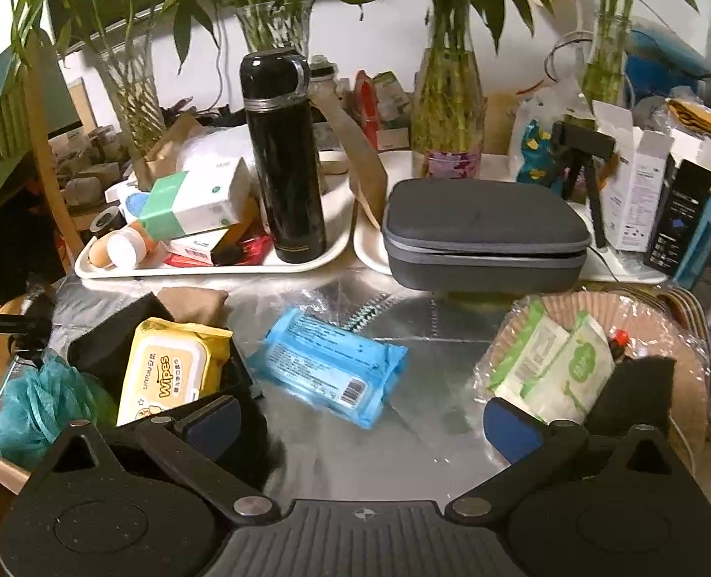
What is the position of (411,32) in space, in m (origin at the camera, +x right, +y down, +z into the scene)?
(0.134, -0.646, 0.770)

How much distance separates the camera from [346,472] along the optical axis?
0.266m

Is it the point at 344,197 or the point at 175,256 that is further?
the point at 344,197

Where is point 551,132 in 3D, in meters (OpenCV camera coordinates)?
(0.243, -0.200, 0.392)

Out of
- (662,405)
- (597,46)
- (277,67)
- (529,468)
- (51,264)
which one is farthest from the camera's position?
(51,264)

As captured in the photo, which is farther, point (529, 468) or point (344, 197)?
point (344, 197)

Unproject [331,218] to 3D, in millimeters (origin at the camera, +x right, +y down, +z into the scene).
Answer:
(-32, -92, 487)

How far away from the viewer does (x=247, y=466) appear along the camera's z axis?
26.5 centimetres

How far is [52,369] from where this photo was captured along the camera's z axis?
9.12 inches

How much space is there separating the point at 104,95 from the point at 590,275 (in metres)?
1.390

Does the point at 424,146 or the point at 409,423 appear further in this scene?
the point at 424,146

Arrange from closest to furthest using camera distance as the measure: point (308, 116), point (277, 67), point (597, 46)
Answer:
point (277, 67)
point (308, 116)
point (597, 46)

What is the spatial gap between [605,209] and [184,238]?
54.0 centimetres

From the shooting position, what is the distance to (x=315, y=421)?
0.983 ft

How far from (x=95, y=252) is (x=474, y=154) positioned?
550mm

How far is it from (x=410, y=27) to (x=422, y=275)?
77.4 centimetres

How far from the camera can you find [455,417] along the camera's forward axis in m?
0.291

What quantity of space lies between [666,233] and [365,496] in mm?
439

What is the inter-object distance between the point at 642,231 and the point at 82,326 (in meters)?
0.724

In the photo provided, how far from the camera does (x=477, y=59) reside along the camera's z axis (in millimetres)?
768

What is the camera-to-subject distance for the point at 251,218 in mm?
447

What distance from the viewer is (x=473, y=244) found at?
0.314 m

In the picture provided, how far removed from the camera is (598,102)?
36.7 cm
